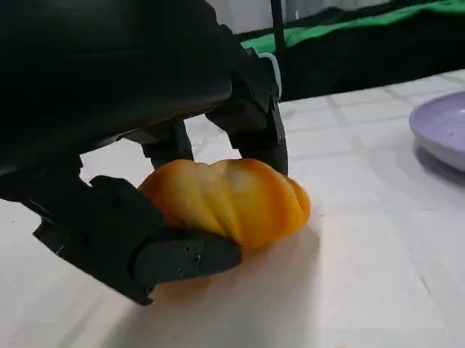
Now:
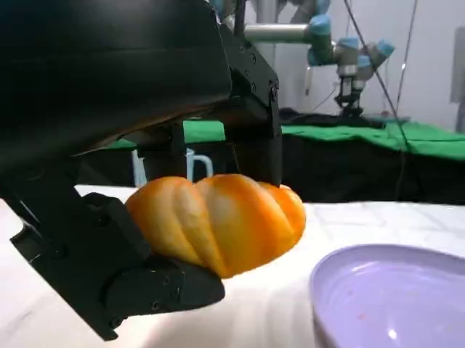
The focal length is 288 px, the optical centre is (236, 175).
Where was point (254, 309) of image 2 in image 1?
[356, 161]
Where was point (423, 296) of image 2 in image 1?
out of view
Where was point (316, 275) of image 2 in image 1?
[415, 117]
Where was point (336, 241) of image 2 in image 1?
hidden
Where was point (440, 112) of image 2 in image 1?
out of view
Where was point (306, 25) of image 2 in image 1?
out of view
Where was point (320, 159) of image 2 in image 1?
[380, 47]
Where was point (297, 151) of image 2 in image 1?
[353, 44]
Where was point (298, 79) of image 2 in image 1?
out of view
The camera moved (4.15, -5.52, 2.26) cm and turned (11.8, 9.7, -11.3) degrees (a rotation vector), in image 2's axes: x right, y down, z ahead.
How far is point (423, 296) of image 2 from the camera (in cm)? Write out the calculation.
Match in image 1: out of view, so can't triangulate
Estimated depth ≈ 24.4 cm
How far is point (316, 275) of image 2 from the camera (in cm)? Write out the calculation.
Match in image 1: (415, 117)
Lens distortion: small
Without the rotation = (415, 117) rotated by (-11.8, -9.7, 11.3) degrees = (354, 207)
Disparity in y = 207 - 275 = -68 px
Pixels from centre = 207 - 175 = 32 px
Depth = (focal length · move down - pixels from centre · move ahead) / disparity = (288 · (-5.52) - 32 · 2.26) / (-68) = (-1589.76 - 72.32) / (-68) = -1662.08 / (-68) = 24.4 cm
